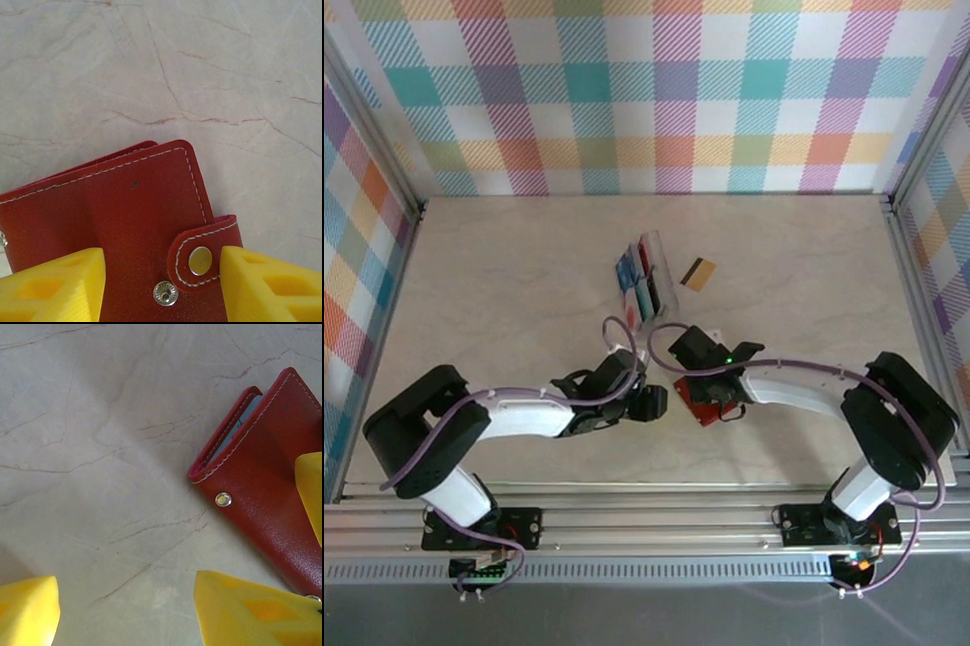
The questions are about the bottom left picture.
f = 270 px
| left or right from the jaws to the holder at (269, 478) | right |
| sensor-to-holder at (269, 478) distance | 0.12m |
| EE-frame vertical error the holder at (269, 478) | up 0.02m |
